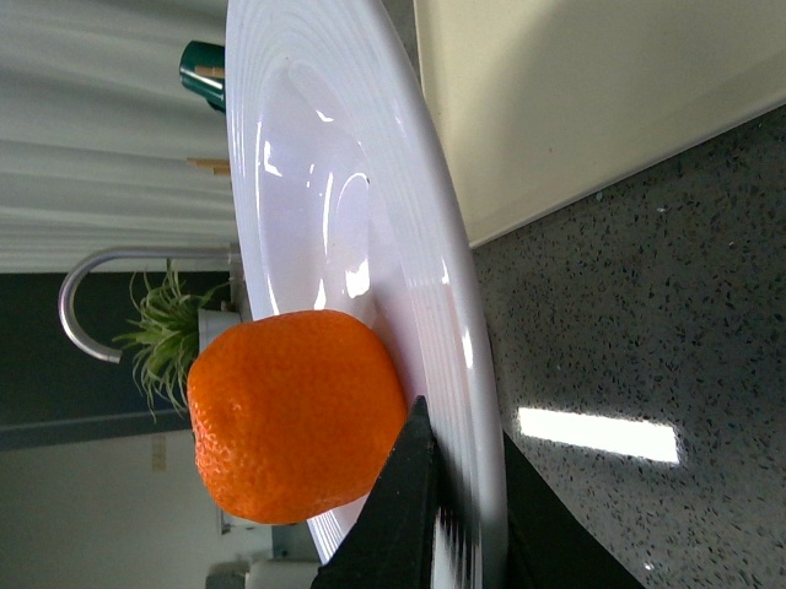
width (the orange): 58 millimeters.
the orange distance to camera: 133 millimeters.
